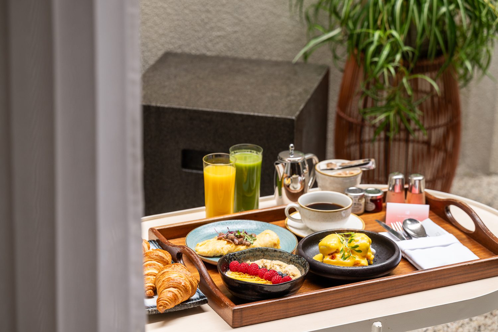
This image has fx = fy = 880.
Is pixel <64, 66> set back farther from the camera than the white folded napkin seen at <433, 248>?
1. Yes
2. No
2
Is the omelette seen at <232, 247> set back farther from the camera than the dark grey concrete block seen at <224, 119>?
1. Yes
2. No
2
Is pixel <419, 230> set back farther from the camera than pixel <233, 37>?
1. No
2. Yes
1
